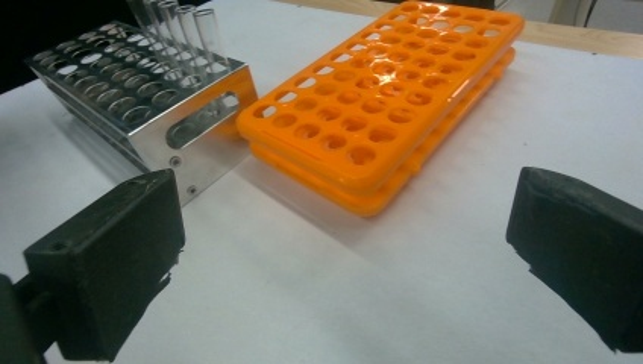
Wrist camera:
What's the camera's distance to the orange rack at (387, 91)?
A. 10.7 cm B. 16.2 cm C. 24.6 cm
C. 24.6 cm
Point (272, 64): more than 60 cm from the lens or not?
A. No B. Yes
A. No
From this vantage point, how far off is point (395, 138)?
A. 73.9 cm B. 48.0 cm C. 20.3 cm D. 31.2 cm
C. 20.3 cm
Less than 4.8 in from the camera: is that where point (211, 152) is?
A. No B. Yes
A. No
